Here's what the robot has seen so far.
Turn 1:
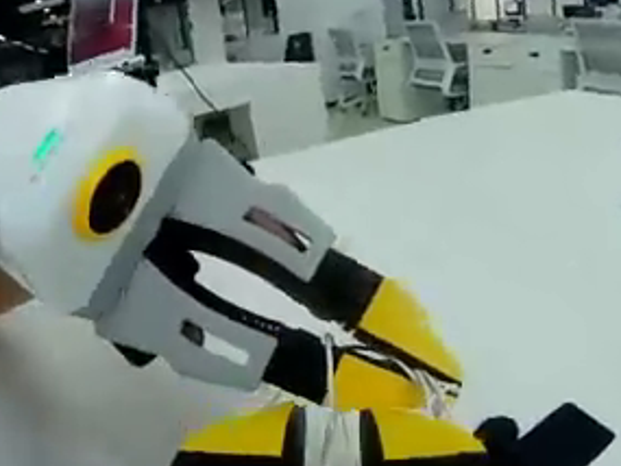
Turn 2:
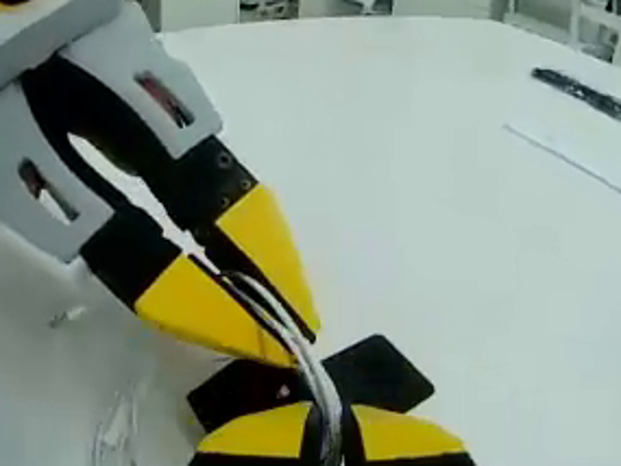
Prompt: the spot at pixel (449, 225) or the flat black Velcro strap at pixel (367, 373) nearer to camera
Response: flat black Velcro strap at pixel (367, 373)

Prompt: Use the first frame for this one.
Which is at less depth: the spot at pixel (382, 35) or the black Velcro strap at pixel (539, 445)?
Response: black Velcro strap at pixel (539, 445)

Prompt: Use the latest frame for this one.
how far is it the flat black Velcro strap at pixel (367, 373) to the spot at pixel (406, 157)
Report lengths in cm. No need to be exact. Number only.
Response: 19

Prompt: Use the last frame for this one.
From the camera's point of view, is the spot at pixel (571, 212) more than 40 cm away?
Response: No.

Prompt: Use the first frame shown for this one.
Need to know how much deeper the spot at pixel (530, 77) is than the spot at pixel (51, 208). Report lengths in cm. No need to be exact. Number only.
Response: 231

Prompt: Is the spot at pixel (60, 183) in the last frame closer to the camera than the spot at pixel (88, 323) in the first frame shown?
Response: Yes.

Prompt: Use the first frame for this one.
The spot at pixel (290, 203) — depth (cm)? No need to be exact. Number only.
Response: 17

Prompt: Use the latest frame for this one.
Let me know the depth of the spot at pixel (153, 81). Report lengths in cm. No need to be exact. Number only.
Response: 14

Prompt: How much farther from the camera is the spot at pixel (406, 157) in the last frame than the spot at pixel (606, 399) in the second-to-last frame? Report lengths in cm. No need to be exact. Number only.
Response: 13

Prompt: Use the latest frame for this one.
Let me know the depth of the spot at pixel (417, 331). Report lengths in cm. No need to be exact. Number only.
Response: 19

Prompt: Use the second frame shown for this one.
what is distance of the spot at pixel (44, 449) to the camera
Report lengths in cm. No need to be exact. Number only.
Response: 13

